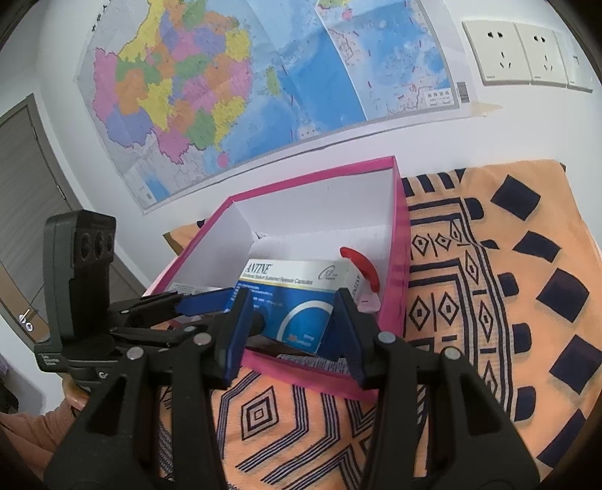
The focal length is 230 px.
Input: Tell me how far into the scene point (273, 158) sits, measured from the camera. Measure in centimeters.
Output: About 37.4 centimeters.
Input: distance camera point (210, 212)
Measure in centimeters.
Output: I'd estimate 54.5 centimeters.
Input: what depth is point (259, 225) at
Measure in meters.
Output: Looks like 0.428 meters.
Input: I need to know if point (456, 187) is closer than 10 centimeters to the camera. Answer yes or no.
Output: No
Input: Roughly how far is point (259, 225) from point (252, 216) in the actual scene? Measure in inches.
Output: Approximately 0.9 inches.
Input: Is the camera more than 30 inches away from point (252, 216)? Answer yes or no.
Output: No
